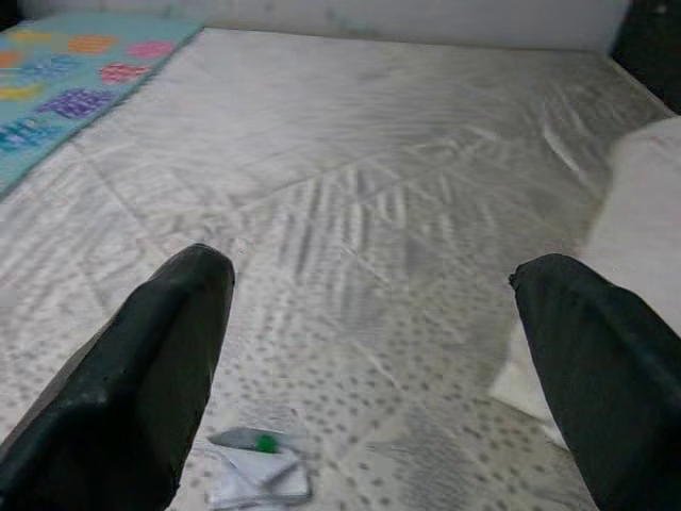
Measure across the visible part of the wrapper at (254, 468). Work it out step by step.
True size ≈ 8.5 cm
Endpoints: (213, 468), (306, 468)
Apparent size = 306 - 213 = 93 px
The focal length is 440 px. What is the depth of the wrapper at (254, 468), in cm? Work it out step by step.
Distance from the camera = focal length × true size / apparent size = 440 × 8.5 / 93 = 40.2 cm
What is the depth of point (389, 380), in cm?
46.1
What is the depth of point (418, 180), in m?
0.74
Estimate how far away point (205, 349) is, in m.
0.08
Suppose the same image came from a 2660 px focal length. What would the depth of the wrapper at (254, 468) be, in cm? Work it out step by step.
Distance from the camera = focal length × true size / apparent size = 2660 × 8.5 / 93 = 243.1 cm
